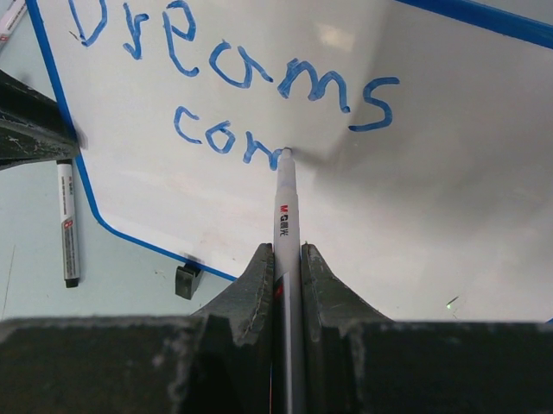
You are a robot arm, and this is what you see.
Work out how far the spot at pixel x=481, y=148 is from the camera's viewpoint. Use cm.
14.7 centimetres, roughly.
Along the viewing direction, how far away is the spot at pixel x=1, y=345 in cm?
Looks like 3.4 centimetres.
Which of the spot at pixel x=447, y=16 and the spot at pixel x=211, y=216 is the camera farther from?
The spot at pixel x=211, y=216 is further.
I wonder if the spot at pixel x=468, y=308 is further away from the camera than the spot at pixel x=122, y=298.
no
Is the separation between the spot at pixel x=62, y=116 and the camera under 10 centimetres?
no
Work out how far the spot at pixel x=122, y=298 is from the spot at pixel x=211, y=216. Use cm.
approx 12.5 centimetres
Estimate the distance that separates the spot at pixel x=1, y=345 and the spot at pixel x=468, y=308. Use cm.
About 23.1 centimetres.
